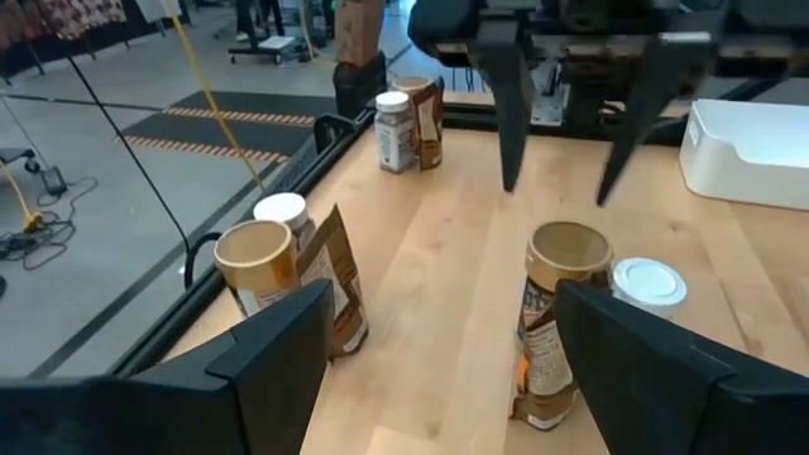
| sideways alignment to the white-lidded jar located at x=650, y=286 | Right: 145 mm |
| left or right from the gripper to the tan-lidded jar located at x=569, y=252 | Right |
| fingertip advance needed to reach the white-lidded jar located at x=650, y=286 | 137 mm |
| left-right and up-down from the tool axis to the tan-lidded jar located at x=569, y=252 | Right: 104 mm, down: 58 mm |
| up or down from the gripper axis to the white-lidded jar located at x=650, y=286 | Down |
